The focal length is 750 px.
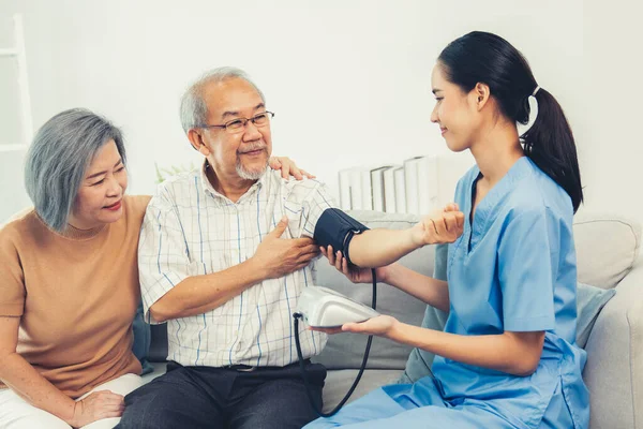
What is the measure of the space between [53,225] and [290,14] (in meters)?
2.12

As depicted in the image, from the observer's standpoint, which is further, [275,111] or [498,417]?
[275,111]

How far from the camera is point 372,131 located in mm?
3494

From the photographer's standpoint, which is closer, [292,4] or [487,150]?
[487,150]

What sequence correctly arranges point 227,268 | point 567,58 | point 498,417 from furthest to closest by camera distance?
point 567,58
point 227,268
point 498,417

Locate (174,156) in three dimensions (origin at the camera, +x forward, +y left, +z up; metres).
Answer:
(3.86, 0.76, 0.30)

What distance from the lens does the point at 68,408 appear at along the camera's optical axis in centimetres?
177

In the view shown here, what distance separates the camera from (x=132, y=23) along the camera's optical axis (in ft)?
12.5

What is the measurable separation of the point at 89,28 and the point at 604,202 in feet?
8.63

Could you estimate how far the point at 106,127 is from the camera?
1788 mm

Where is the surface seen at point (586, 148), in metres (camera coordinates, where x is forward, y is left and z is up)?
(3.13, -1.11, 0.28)

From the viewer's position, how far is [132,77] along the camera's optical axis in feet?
12.6

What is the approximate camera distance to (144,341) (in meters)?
2.15

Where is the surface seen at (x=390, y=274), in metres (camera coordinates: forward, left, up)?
(1.80, -0.17, -0.14)

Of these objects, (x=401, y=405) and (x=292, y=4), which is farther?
(x=292, y=4)

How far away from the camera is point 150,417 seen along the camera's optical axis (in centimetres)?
165

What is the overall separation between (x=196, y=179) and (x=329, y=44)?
1.78m

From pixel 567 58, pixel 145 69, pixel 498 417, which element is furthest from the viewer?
pixel 145 69

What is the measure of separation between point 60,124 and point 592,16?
2.27 m

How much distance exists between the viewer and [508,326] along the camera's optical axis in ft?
4.70

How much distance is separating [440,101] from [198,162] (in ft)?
8.18

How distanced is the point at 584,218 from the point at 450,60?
25.9 inches

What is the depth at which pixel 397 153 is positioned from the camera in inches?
136
